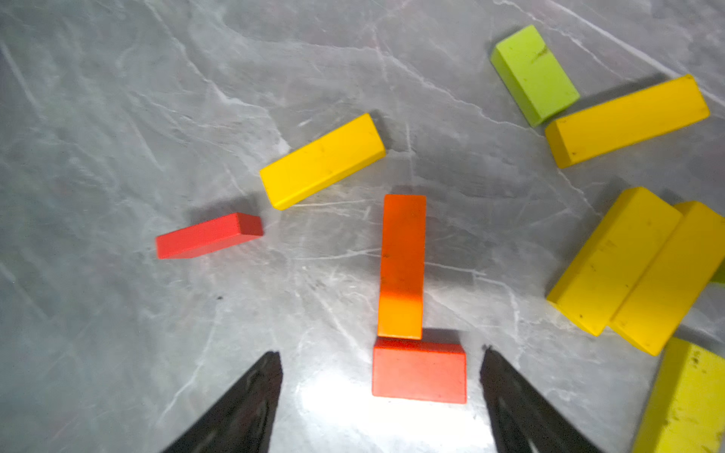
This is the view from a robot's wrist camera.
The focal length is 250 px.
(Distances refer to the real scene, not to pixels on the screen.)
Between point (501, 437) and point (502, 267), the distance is 12.4 centimetres.
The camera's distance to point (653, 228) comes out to 16.0 centimetres.
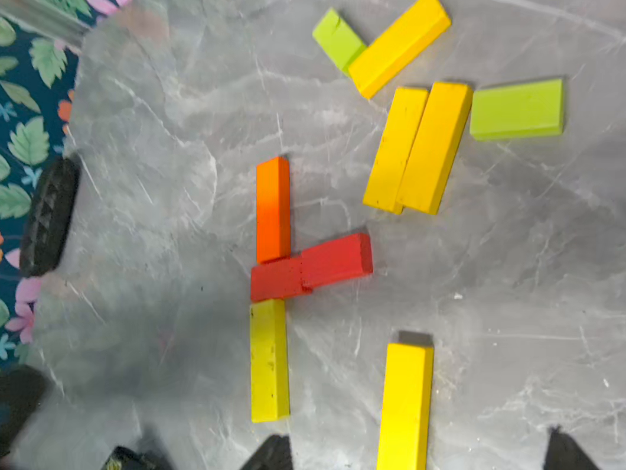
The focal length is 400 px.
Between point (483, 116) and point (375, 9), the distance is 16.2 centimetres.
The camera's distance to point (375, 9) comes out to 35.2 centimetres.
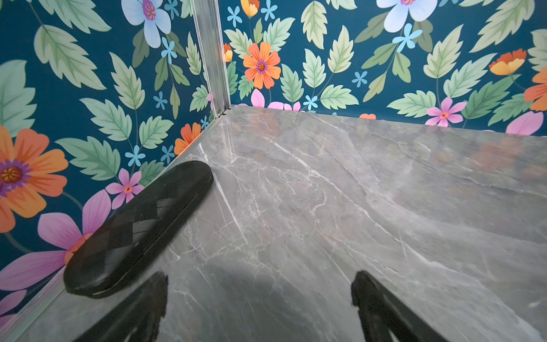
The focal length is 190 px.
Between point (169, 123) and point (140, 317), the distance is 33.5 centimetres.
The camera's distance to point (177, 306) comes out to 16.5 centimetres.
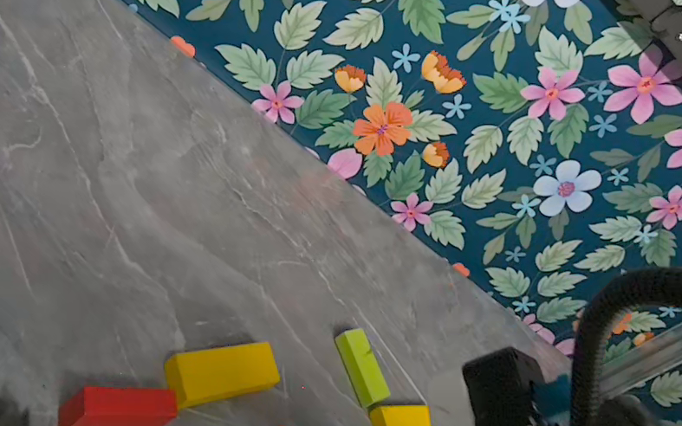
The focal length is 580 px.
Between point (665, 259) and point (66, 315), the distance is 82.1 centimetres.
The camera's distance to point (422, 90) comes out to 70.4 centimetres.
